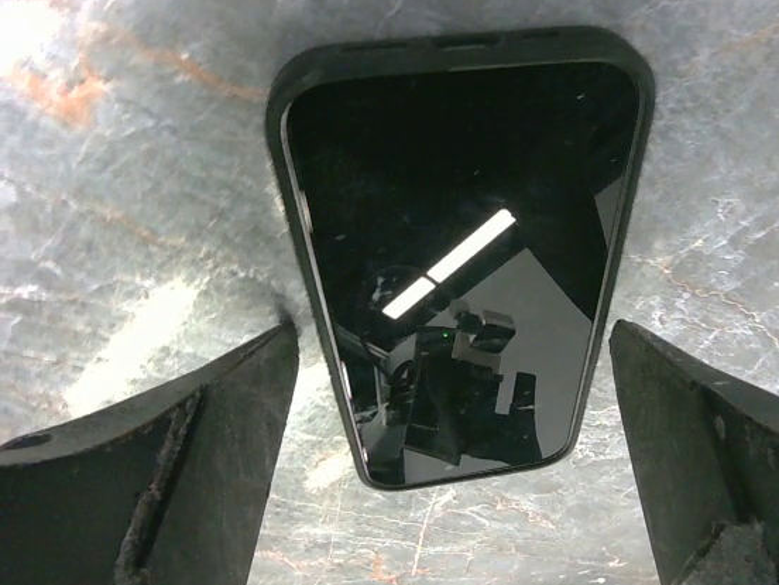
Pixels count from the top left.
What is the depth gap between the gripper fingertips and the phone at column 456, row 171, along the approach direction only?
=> ~0.7 centimetres.
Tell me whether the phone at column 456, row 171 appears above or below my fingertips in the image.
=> Above.
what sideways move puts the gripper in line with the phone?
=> 0.1 centimetres to the right.
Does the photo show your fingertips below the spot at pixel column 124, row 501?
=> No.
